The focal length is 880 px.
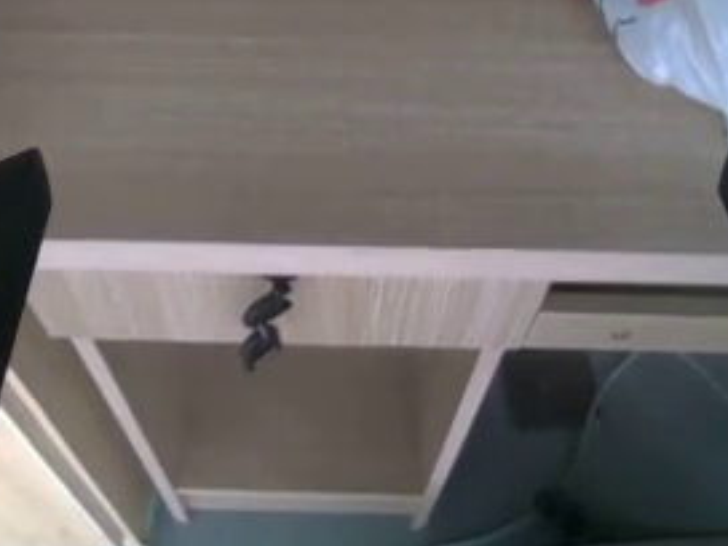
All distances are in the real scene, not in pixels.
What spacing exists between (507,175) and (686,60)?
0.108 metres

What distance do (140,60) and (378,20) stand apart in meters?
0.135

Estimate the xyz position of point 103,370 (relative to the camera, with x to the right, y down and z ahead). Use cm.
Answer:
(-19.0, 7.2, 63.8)

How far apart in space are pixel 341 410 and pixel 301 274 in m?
0.600

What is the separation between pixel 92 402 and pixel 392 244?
1.401 ft

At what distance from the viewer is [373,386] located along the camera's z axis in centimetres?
103.1

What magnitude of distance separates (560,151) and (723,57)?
0.088 m

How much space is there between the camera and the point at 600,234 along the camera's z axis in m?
0.431

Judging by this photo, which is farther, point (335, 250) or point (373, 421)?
point (373, 421)

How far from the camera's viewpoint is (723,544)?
1.071m

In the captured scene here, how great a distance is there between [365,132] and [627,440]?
0.807 metres

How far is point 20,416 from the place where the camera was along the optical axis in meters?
0.607

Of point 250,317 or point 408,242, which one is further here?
point 250,317

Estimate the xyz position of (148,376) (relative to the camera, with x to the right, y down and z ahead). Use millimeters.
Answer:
(-195, 94, 794)

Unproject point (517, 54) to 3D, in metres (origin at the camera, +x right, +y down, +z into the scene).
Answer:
(0.084, -0.119, 0.487)

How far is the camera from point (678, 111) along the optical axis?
0.474 metres

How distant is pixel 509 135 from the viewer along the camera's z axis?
0.458m

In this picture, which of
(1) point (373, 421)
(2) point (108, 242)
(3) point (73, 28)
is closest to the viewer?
(2) point (108, 242)

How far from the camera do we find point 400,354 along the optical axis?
41.31 inches

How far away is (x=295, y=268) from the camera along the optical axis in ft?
1.417

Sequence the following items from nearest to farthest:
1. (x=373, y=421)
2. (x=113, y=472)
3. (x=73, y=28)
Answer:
(x=73, y=28) → (x=113, y=472) → (x=373, y=421)

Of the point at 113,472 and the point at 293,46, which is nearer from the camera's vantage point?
the point at 293,46

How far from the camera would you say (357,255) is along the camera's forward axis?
1.386ft
